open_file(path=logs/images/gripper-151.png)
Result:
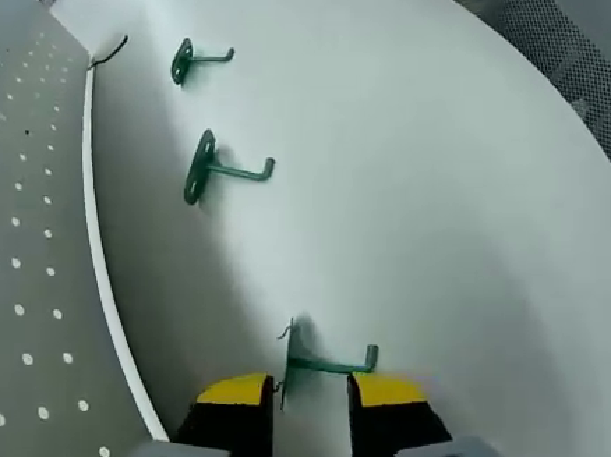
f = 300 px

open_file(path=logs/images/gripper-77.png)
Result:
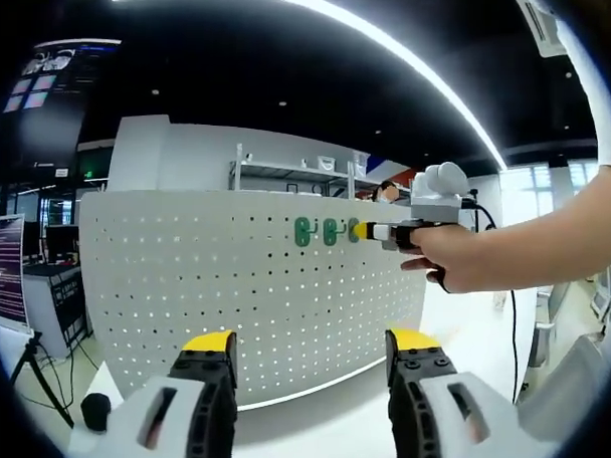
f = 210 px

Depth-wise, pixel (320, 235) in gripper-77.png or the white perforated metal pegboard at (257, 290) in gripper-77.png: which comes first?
the white perforated metal pegboard at (257, 290) in gripper-77.png
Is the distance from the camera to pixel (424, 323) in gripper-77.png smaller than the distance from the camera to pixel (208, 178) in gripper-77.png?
yes
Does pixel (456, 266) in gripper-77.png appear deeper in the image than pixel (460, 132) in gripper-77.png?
no
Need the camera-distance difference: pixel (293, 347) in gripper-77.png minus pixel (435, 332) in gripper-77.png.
about -7.7in
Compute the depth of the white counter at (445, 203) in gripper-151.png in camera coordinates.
about 5.5in
